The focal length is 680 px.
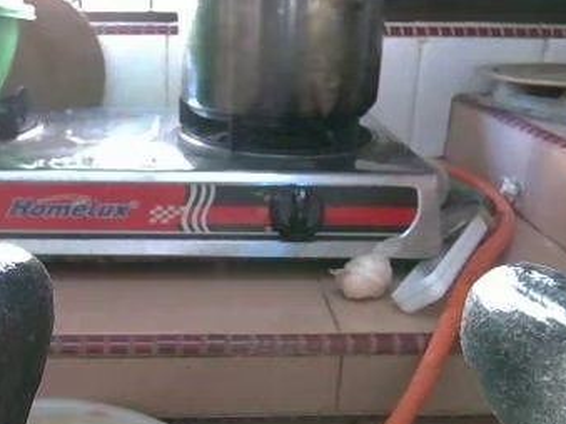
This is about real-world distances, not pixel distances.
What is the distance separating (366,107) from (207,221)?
230 millimetres

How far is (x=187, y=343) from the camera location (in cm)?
51.1

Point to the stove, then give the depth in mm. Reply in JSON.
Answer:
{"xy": [77, 201], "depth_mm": 591}

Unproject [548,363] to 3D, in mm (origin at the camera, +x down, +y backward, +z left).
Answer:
(19, -86, -32)

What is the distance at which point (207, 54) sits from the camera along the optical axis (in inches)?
26.85

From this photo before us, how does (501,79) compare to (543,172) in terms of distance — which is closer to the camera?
(543,172)

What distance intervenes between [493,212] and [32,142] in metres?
0.501

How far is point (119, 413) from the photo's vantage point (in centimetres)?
49.7

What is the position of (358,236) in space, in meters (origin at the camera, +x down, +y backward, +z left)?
(0.022, -0.623, -0.067)

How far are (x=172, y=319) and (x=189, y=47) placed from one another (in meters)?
0.306

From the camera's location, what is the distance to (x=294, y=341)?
521mm

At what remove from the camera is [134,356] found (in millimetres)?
502

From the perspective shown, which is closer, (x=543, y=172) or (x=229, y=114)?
(x=229, y=114)

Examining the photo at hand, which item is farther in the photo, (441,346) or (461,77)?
(461,77)

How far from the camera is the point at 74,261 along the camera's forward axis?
23.33 inches

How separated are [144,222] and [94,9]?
23.37 inches

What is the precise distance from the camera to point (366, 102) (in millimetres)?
725

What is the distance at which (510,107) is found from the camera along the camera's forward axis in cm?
90.0
